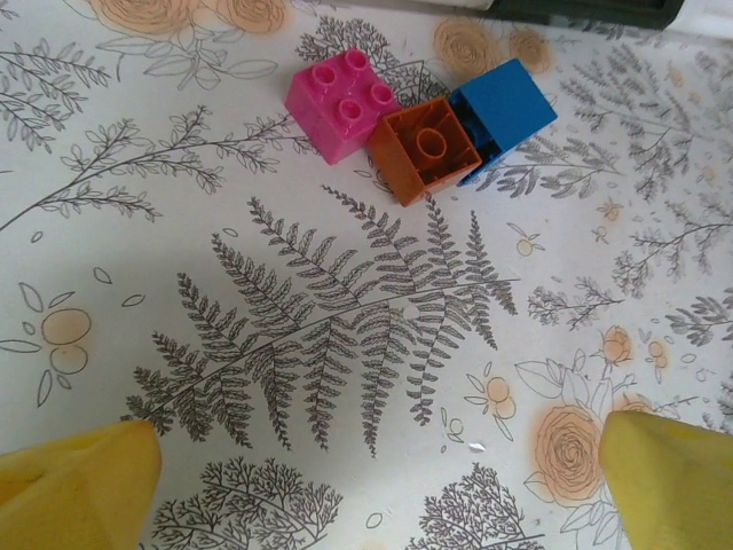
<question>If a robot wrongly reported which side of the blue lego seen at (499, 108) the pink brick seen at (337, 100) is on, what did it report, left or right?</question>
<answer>Right.</answer>
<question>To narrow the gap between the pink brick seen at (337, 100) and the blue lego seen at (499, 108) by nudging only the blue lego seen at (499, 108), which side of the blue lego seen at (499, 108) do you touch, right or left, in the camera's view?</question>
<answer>Right.</answer>
